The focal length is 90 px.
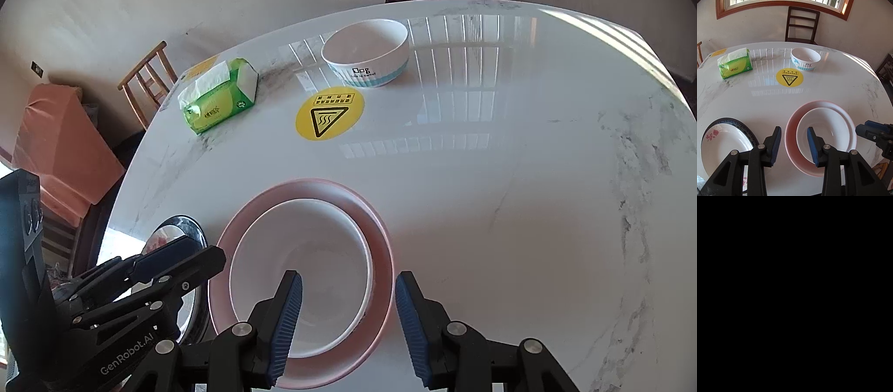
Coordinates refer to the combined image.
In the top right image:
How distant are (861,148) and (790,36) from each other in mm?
1172

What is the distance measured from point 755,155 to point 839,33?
138.4 cm

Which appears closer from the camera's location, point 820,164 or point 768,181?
point 820,164

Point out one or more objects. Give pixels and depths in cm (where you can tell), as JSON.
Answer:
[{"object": "pink bowl", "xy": [791, 132], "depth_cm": 15.0}, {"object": "small cartoon-print bowl", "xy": [806, 61]}, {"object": "green tissue pack", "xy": [735, 65], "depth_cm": 26.9}, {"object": "white flowered plate", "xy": [722, 145], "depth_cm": 16.4}, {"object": "dark-rimmed plate", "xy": [741, 125], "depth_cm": 18.4}, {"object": "table", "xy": [825, 85], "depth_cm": 32.9}]

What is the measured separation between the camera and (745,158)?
2.34 inches

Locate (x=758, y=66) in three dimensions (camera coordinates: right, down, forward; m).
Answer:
(-0.147, -0.133, 0.343)

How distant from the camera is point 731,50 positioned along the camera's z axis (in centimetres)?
41.2

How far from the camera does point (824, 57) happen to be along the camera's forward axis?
0.45 meters

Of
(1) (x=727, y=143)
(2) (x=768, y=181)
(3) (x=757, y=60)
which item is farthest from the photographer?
(3) (x=757, y=60)

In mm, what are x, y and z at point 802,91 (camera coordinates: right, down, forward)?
(23, -21, 298)

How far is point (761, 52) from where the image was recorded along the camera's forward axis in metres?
0.41

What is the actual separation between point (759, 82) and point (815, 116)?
220mm

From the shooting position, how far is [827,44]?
3.454 ft

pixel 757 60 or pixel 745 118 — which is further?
pixel 757 60

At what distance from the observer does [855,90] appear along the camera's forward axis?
13.68 inches

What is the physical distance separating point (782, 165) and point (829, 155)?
0.17 metres

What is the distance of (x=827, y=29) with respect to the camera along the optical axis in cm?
86.6

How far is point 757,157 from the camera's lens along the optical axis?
0.06 m
